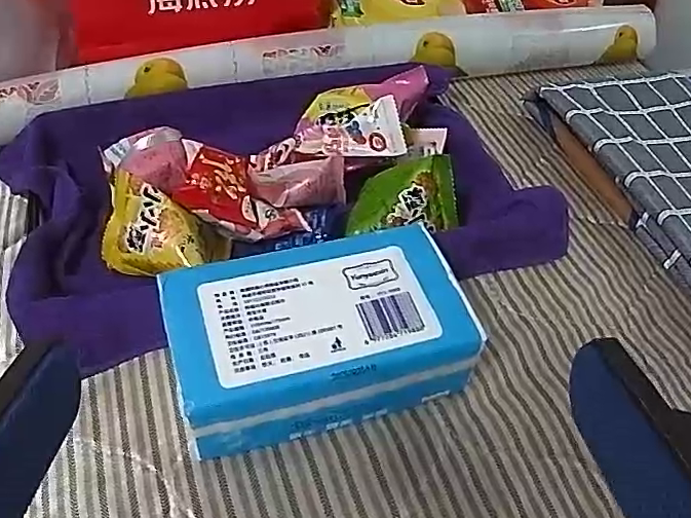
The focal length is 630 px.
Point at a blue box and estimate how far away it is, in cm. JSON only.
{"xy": [316, 338], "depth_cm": 30.4}
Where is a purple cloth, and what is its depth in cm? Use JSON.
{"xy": [60, 266], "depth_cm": 38.1}
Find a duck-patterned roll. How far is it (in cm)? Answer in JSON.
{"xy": [234, 71], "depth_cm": 51.7}
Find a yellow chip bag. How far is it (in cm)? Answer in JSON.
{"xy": [398, 1], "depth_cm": 63.3}
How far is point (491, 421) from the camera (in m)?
0.329
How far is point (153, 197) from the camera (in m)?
0.377
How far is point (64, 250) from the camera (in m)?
0.392
